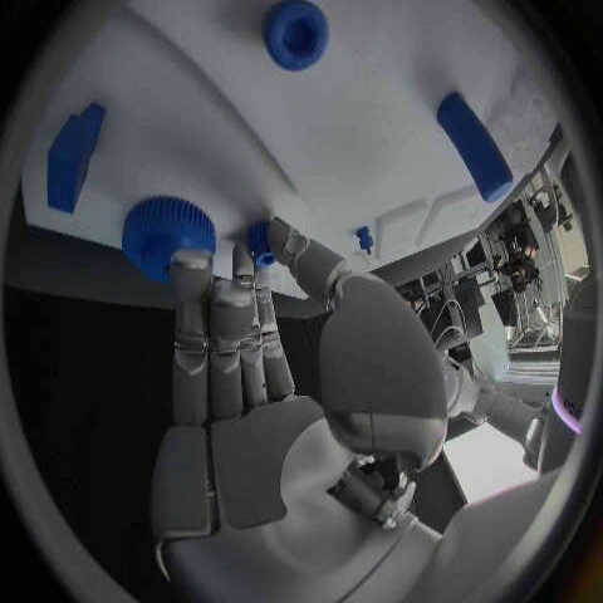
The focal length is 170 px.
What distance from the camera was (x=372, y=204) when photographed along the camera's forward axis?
12.1 cm

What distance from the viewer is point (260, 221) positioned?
0.11m

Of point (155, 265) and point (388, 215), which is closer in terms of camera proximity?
point (155, 265)

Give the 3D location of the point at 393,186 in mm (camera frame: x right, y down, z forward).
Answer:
(71, -68, 102)

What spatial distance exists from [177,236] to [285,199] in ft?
0.22

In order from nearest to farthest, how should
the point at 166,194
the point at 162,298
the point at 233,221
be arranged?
the point at 166,194, the point at 233,221, the point at 162,298

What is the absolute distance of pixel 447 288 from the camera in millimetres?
992

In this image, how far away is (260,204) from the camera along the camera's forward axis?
9.8cm

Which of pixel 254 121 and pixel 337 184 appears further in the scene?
pixel 337 184

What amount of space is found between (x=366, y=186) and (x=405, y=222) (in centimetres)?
7.5

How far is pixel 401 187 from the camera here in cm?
10.4

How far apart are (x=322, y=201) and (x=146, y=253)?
0.11 m

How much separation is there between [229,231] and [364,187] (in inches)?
3.81

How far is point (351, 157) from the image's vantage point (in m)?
0.07

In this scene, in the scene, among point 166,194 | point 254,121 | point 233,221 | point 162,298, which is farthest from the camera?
point 162,298

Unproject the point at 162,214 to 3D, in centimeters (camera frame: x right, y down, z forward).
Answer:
(-6.8, -3.5, 6.6)

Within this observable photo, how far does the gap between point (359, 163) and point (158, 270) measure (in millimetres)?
125

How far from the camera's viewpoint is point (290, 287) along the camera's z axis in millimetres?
271

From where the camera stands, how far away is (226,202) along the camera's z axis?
0.09m

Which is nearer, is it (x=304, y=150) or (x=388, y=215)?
(x=304, y=150)

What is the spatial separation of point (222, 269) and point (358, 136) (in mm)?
145

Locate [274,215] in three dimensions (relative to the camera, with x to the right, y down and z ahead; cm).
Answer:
(-1.5, -4.8, 11.2)

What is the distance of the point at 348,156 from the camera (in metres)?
0.07
